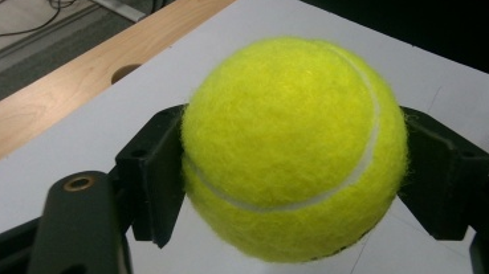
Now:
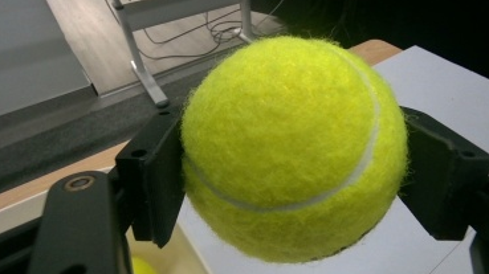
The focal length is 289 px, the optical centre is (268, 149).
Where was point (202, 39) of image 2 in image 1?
[32, 5]
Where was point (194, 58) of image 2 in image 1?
[26, 34]
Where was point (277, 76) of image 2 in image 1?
moved
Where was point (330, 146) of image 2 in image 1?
moved
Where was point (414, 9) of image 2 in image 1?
out of view
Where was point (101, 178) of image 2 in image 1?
on the gripper
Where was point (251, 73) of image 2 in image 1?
moved
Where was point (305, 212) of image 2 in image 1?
moved
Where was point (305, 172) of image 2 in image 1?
moved
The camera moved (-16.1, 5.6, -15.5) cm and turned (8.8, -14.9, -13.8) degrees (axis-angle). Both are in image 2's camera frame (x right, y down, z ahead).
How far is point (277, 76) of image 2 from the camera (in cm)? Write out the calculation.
In image 1: it moved, so can't triangulate
Depth: about 7.7 cm
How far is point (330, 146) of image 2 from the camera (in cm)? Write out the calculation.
In image 1: it moved, so can't triangulate
Depth: about 7.4 cm
